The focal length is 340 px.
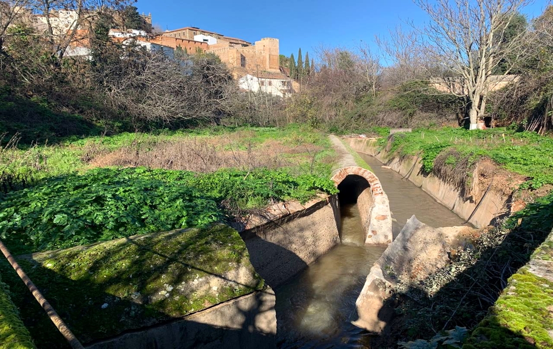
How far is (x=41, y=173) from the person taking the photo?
847 cm

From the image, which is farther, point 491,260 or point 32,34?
point 32,34

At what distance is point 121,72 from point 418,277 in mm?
21474

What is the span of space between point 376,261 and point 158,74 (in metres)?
20.4

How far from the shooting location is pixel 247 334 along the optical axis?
373 cm

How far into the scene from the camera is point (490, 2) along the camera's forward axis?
21.9 meters

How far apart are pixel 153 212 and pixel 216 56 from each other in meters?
28.3

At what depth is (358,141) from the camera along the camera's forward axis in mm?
28328

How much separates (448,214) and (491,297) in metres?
8.55

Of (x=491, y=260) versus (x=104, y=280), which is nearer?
(x=104, y=280)

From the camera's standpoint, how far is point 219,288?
12.0 feet

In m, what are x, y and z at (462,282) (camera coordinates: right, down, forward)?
(2.49, 1.45, 4.61)

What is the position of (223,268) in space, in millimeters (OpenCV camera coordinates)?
(-590, 1055, 3857)

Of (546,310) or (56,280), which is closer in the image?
(546,310)

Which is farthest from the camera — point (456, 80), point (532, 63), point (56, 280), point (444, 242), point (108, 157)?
point (456, 80)

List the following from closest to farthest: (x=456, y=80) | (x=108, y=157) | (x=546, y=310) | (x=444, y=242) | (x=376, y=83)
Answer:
(x=546, y=310) → (x=444, y=242) → (x=108, y=157) → (x=456, y=80) → (x=376, y=83)

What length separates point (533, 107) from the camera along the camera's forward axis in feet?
65.8

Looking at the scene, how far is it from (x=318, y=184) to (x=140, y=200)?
4276 mm

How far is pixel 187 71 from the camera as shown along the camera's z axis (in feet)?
84.4

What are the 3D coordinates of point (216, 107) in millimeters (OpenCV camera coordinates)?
(-4704, -5211, 26906)

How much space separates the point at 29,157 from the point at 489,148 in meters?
16.4

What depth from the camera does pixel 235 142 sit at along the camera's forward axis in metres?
17.4

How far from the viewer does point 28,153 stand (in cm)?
1005
